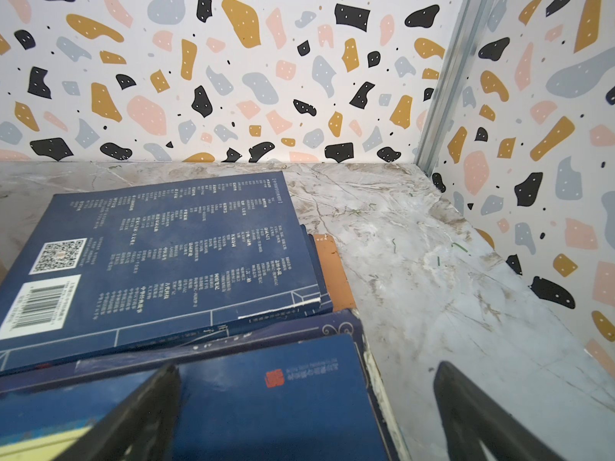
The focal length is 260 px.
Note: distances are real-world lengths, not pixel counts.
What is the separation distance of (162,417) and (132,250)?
4.99 inches

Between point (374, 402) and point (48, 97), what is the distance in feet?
1.881

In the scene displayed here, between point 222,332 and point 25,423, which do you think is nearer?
point 25,423

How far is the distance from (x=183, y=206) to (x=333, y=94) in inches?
13.27

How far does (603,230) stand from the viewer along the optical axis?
0.837 ft

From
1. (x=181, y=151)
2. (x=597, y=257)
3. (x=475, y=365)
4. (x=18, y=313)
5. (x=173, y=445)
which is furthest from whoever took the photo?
(x=181, y=151)

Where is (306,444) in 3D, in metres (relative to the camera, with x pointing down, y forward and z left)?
(0.073, 0.094, 0.000)

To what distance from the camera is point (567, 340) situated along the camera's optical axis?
0.731 ft

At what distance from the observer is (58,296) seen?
0.152 m

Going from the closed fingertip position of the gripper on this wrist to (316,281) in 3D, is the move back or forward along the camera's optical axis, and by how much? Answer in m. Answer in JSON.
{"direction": "forward", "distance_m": 0.075}

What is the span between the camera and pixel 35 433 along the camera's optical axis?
9.0 cm

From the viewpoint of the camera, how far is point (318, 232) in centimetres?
31.2

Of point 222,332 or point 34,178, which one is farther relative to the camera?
point 34,178

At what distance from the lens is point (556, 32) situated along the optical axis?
290mm

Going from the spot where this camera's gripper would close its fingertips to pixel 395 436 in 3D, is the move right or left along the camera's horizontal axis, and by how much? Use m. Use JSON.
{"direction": "right", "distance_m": 0.035}

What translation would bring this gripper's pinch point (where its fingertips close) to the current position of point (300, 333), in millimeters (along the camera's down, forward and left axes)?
(-1, 36, 5)

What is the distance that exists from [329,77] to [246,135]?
0.546 feet

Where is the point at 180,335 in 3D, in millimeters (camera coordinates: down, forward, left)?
(56, 148, 72)

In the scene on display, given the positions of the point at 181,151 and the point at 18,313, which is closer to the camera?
the point at 18,313

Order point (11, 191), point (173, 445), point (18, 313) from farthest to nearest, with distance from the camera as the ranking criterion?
point (11, 191) → point (18, 313) → point (173, 445)

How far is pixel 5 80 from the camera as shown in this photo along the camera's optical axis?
0.376 m

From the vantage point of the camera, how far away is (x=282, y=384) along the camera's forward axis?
10.4 cm

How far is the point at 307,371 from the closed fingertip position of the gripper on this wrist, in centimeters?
1.4

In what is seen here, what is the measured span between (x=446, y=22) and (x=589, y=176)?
292 mm

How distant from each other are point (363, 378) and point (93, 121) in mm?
535

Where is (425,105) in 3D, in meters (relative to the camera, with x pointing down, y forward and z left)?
(-0.212, 0.466, -0.215)

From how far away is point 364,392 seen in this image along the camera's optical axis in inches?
4.16
